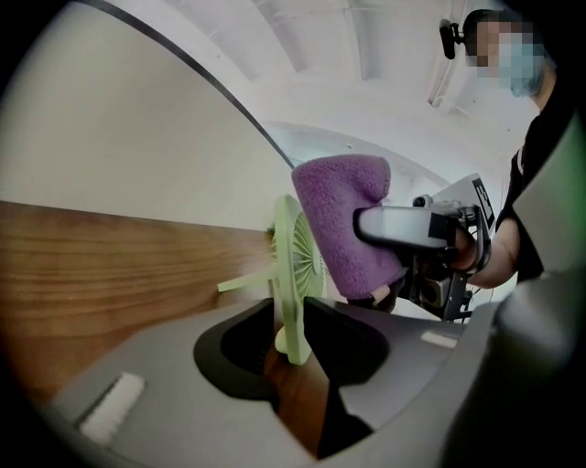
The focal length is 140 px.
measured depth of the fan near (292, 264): 4.5 in
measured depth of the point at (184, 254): 6.6 in
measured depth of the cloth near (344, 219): 3.5 in
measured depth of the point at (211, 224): 12.0 in
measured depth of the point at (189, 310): 4.1 in
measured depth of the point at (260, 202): 16.7 in
